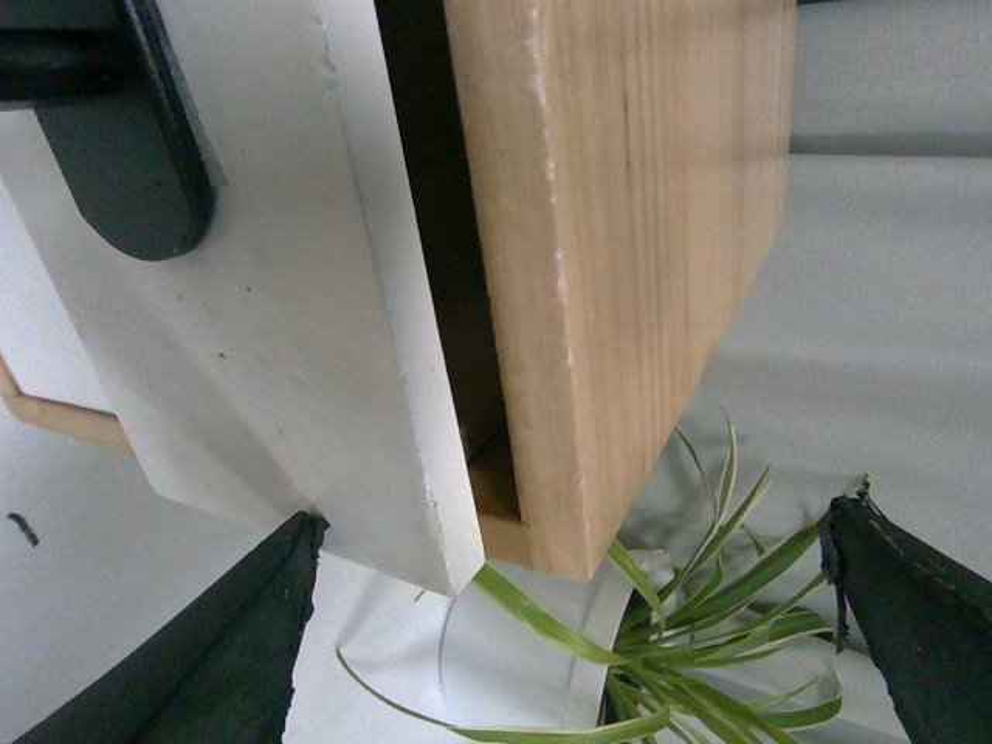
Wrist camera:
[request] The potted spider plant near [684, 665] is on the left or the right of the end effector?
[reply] right
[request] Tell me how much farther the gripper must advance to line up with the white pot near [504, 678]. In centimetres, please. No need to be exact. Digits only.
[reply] 17
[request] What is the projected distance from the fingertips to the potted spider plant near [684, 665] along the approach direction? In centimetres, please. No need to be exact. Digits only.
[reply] 19
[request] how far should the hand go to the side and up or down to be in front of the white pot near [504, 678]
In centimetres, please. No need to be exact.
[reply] left by 0, down by 30
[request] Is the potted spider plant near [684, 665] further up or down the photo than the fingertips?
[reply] down
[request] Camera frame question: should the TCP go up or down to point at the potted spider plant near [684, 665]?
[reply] down
